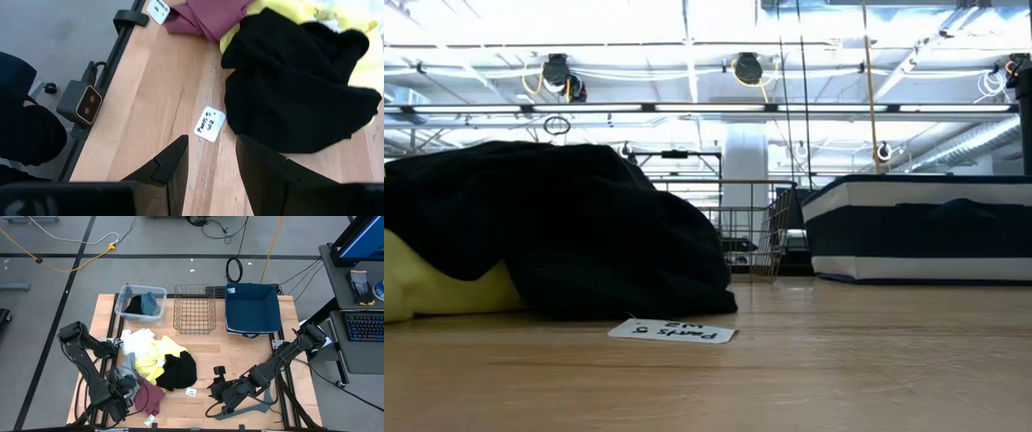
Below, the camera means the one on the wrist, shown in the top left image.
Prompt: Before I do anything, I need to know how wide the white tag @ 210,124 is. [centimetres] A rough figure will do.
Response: 3 centimetres

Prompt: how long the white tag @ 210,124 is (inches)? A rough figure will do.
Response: 2 inches

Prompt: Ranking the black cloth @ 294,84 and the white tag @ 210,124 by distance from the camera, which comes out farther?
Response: The white tag

